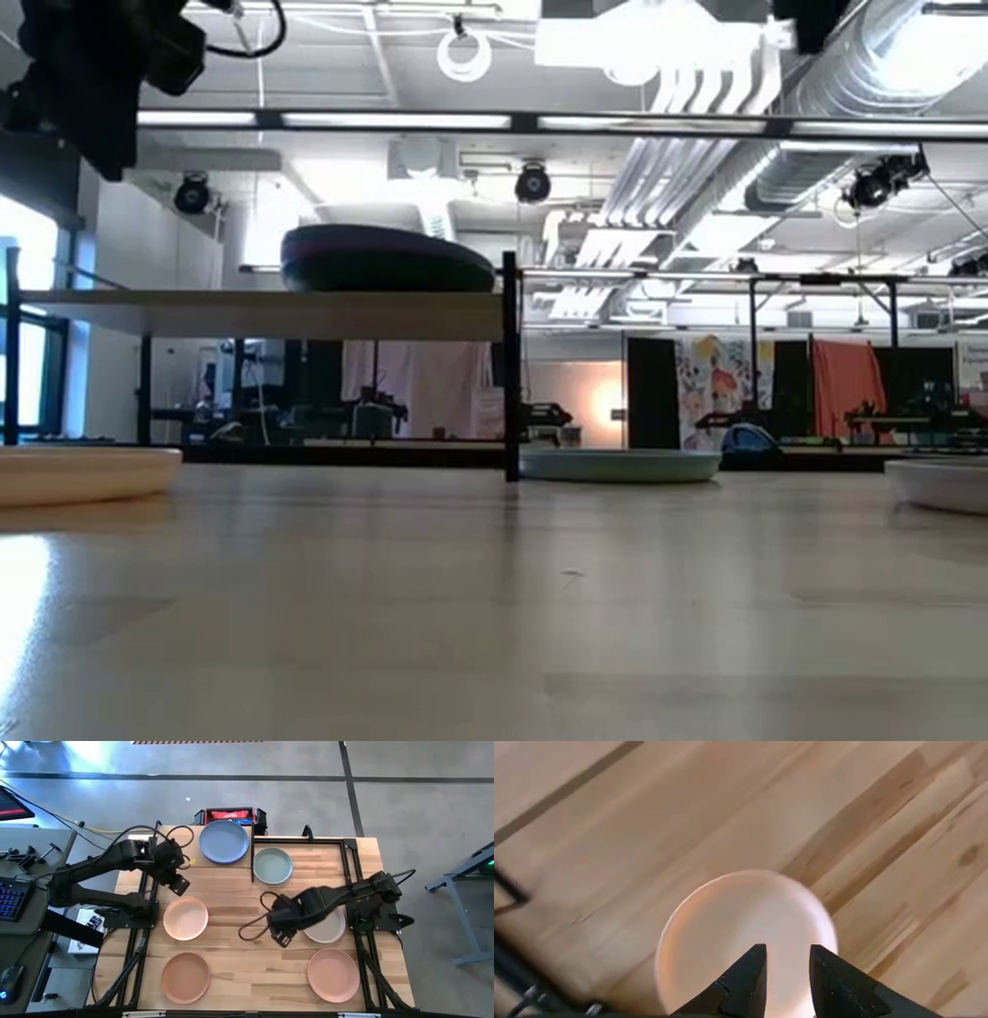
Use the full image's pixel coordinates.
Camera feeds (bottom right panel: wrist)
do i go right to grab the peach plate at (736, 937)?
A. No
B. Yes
A. No
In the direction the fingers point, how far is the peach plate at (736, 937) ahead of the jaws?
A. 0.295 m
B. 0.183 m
B. 0.183 m
